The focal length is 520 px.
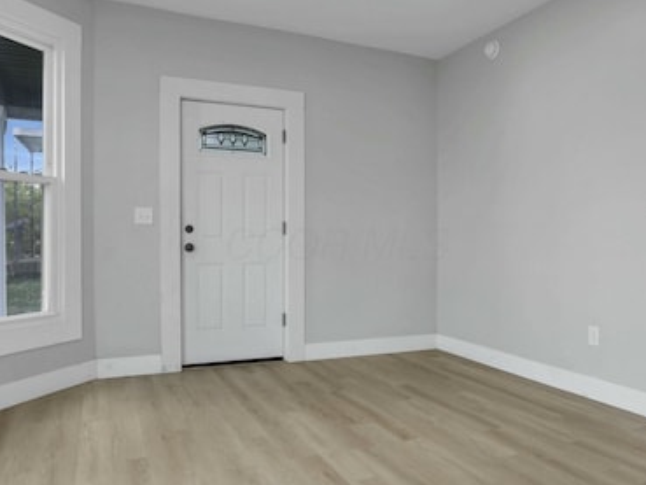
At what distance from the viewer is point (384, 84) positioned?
4534mm

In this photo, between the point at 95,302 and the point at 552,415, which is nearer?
the point at 552,415

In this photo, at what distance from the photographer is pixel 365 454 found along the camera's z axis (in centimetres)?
240

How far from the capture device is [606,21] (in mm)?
3100

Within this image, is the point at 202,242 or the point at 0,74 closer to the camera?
the point at 0,74

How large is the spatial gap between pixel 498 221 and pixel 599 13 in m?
1.55

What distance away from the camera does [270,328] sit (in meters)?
4.21

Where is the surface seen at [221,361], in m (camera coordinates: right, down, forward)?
(-0.79, 0.93, 4.07)

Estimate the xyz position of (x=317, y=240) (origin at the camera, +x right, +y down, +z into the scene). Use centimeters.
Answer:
(-4, -1, 429)

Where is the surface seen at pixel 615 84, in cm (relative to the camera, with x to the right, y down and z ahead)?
(175, -94, 305)

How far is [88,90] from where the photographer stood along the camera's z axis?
11.8ft

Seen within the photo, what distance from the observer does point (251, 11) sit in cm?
376

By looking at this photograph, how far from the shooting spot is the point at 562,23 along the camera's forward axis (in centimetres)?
340

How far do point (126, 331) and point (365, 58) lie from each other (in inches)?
115

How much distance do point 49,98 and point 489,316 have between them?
3.50 m

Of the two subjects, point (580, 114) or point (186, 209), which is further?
point (186, 209)

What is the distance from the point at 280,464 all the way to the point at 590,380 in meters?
2.07

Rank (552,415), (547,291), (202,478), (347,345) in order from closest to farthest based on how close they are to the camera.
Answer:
(202,478) < (552,415) < (547,291) < (347,345)

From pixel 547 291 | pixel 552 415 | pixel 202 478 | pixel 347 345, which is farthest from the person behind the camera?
pixel 347 345

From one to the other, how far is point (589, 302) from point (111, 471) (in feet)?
9.32

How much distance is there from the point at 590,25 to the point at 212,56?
2.62m

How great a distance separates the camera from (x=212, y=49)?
3.94m

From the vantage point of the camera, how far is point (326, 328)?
4.32 m
